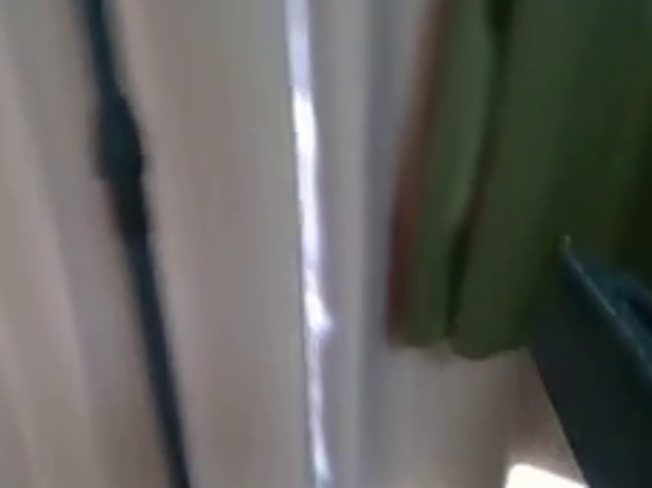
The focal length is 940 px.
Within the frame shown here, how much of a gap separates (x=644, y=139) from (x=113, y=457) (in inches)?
24.26

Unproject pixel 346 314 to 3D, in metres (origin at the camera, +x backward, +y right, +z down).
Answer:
(-0.956, 0.014, 0.070)

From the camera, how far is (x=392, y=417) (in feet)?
3.627

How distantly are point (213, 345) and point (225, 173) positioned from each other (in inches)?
8.70

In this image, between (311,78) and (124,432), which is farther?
(124,432)

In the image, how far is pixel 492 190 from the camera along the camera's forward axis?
82.5 centimetres

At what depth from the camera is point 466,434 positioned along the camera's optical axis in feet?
3.858

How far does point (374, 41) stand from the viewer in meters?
0.771

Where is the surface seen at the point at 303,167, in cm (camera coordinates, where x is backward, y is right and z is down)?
(-83.0, -2.5, -6.5)

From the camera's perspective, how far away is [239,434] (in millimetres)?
1066

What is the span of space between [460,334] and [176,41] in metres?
0.383

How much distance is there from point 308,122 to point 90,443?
439 mm

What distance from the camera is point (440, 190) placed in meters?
0.861

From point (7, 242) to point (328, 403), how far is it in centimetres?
40.6

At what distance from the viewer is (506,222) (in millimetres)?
835

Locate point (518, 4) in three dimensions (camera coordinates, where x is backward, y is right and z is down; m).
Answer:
(-0.737, 0.129, -0.169)

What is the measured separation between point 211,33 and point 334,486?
2.000 ft

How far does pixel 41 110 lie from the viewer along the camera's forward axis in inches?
28.69

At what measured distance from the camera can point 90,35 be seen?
0.514m

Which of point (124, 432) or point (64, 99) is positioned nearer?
point (64, 99)
